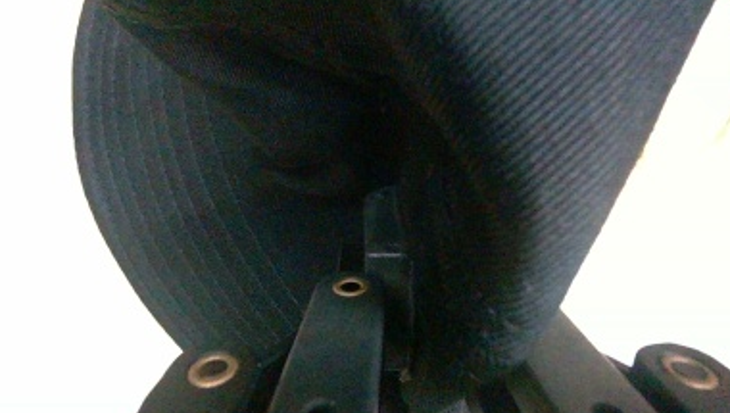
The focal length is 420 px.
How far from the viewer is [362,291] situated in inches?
3.07

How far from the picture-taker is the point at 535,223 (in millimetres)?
54

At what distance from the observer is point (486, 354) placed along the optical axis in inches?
2.50

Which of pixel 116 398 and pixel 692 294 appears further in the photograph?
pixel 692 294

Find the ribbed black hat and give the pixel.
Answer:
(344,121)

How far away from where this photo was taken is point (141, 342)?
0.19 m

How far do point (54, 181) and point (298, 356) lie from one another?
19.2 cm

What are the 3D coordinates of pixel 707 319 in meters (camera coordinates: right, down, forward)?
(0.199, 0.066, 0.239)

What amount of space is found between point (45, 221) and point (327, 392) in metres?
0.20

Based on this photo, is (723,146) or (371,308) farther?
(723,146)

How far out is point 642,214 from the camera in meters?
0.24

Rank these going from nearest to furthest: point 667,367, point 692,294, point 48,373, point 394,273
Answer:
point 667,367 < point 394,273 < point 48,373 < point 692,294

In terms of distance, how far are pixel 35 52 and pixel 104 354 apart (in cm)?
14.6

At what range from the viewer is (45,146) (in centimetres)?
19.5

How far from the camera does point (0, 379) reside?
18.4 centimetres

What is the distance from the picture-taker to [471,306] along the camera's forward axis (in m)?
0.06

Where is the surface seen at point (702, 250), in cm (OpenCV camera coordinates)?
(19.9, 2.6, 24.3)

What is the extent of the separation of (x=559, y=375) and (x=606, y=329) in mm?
205
